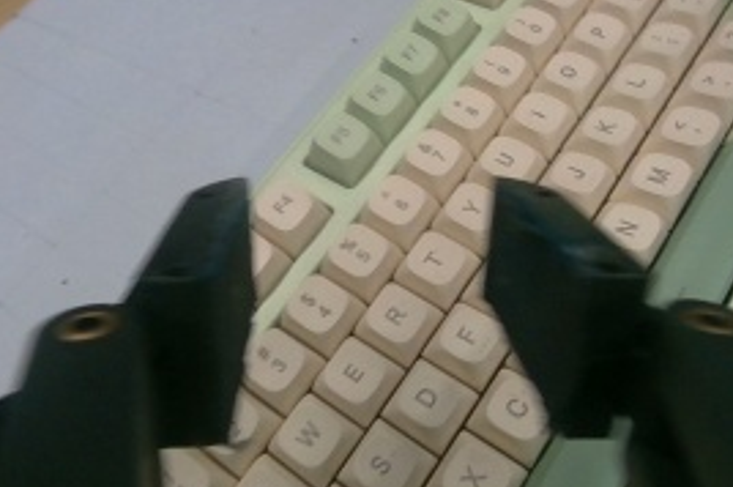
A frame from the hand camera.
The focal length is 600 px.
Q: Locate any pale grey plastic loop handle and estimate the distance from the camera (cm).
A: Not in the image
